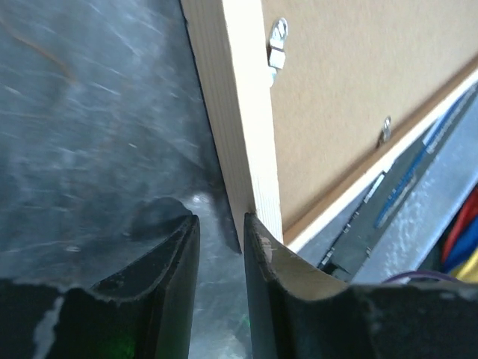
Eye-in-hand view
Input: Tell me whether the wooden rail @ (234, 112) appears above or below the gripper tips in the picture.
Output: above
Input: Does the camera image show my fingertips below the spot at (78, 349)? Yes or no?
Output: no
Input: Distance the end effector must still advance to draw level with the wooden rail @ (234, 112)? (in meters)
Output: 0.011 m
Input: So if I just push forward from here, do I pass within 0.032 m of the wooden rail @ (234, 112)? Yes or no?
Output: no
